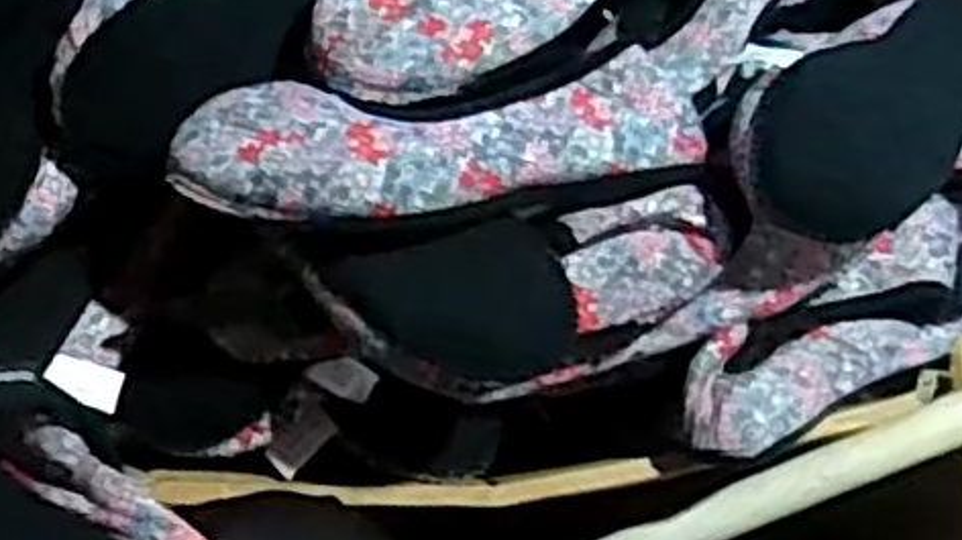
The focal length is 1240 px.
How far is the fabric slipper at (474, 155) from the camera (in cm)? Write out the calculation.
Edge pixels: (167, 169), (700, 122)
Physical span across the line of sight ≈ 24.7 cm
Apparent span = √((700 − 167)² + (169 − 122)²) = 535 px
Distance = focal length × physical span / apparent span = 1240 × 24.7 / 535 = 57.2 cm
